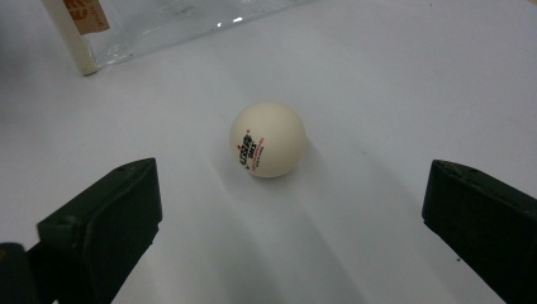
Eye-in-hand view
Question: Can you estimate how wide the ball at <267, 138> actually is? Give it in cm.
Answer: 4

